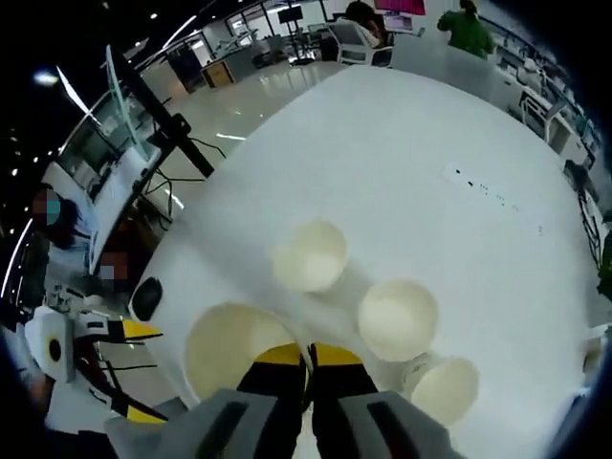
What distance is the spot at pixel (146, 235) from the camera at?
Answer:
approx. 112.0 centimetres
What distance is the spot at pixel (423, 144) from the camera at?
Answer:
approx. 31.6 centimetres
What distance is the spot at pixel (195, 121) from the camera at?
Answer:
approx. 238.0 centimetres
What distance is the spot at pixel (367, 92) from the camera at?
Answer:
approx. 44.2 centimetres
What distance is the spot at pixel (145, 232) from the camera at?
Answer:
approx. 117.4 centimetres
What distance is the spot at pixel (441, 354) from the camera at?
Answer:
approx. 17.9 centimetres
